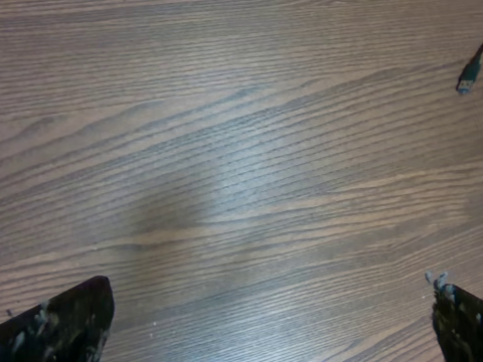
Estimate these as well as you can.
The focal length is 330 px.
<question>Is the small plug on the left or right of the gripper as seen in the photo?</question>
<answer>Right</answer>
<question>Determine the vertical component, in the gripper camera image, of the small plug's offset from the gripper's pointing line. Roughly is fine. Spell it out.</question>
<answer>Up one centimetre</answer>
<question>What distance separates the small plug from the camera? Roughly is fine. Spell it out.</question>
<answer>Thirty-nine centimetres</answer>
